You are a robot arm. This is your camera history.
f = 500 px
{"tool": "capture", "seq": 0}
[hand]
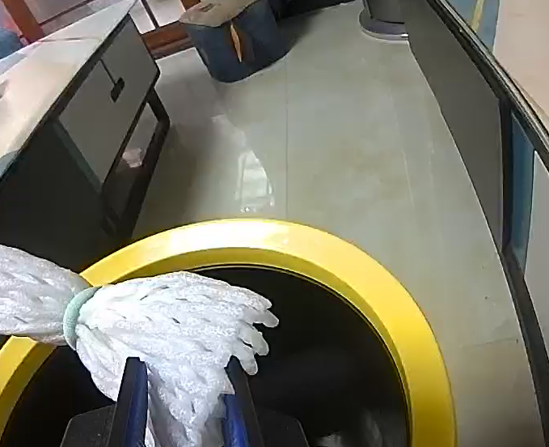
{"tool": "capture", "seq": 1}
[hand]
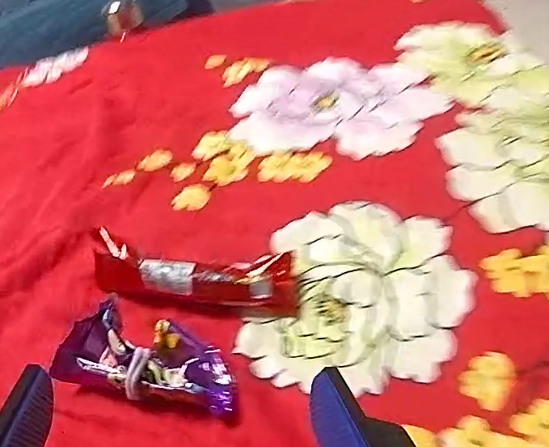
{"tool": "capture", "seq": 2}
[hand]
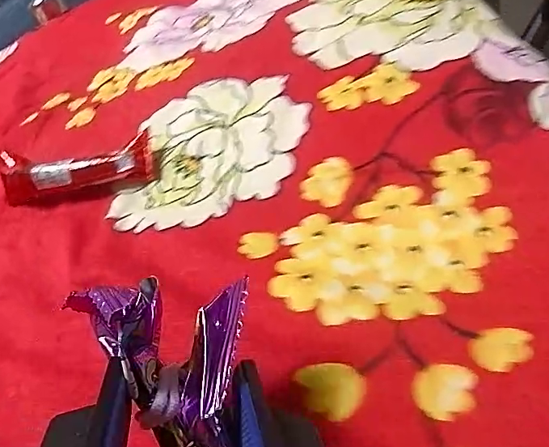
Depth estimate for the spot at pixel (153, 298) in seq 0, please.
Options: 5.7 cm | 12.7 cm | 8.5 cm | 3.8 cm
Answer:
12.7 cm
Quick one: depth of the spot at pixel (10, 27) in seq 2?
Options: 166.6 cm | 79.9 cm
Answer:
166.6 cm
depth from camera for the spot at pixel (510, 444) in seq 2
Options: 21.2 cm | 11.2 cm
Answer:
11.2 cm
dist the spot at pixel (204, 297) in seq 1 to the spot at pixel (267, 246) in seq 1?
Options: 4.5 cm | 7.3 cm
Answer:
4.5 cm
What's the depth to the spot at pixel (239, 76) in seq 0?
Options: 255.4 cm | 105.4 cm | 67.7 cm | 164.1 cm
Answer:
164.1 cm
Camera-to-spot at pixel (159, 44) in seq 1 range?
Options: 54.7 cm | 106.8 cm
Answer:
54.7 cm
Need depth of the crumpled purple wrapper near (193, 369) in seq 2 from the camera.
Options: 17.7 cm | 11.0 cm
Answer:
11.0 cm
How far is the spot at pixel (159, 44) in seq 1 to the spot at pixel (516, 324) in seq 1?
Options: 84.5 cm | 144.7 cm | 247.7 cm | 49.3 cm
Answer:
49.3 cm
